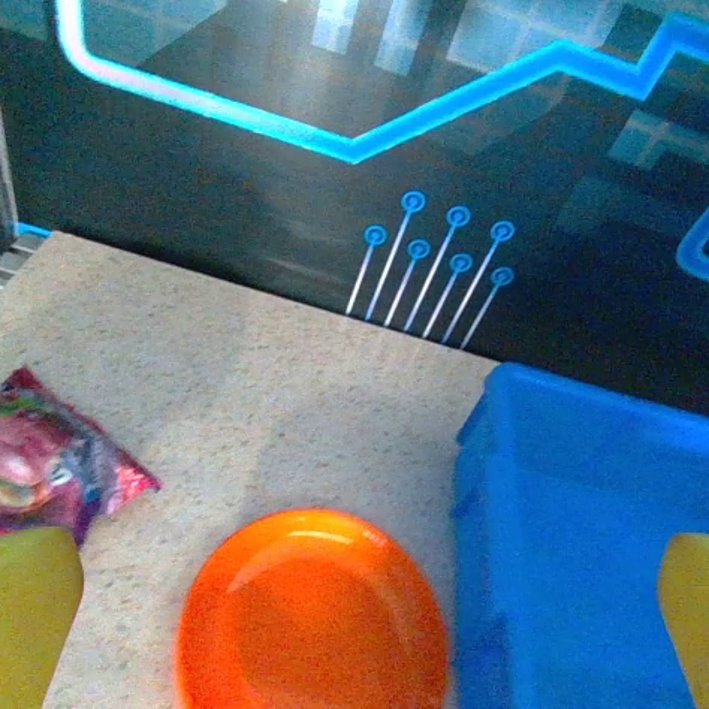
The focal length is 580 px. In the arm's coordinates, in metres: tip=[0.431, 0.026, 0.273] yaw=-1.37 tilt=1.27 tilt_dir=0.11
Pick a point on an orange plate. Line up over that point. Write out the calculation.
Orange plate: pixel (311, 612)
Spot straight below the gripper: below the picture
Gap right in the picture ≈ 0.045 m
Gap up in the picture ≈ 0.090 m
Picture right, in the arm's axes = (cos(yaw), sin(yaw)) = (cos(-1.37), sin(-1.37)) = (0.199, -0.980)
Picture up, in the arm's axes = (-sin(yaw), cos(yaw)) = (0.980, 0.199)
Move = gap right * picture right + gap up * picture up = 0.045 * (0.199, -0.980) + 0.090 * (0.980, 0.199) = (0.097, -0.026) m
Target = tip + move = (0.431, 0.026) + (0.097, -0.026) = (0.528, 0.000) m
Distance to move = sqrt(0.097^2 + (-0.026)^2) = 0.100 m
Lined up already (within 0.02 m)? 0.100 >= 0.02, so no
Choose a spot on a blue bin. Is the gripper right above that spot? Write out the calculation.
Blue bin: pixel (628, 498)
Spot straight below the gripper: below the picture
Gap right in the picture ≈ 0.291 m
Gap up in the picture ≈ 0.203 m
Picture right, in the arm's axes = (cos(yaw), sin(yaw)) = (cos(-1.37), sin(-1.37)) = (0.199, -0.980)
Picture up, in the arm's axes = (-sin(yaw), cos(yaw)) = (0.980, 0.199)
Move = gap right * picture right + gap up * picture up = 0.291 * (0.199, -0.980) + 0.203 * (0.980, 0.199) = (0.257, -0.245) m
Target = tip + move = (0.431, 0.026) + (0.257, -0.245) = (0.688, -0.219) m
Distance to move = sqrt(0.257^2 + (-0.245)^2) = 0.355 m
Lined up (within 0.02 m)? 0.355 >= 0.02, so no
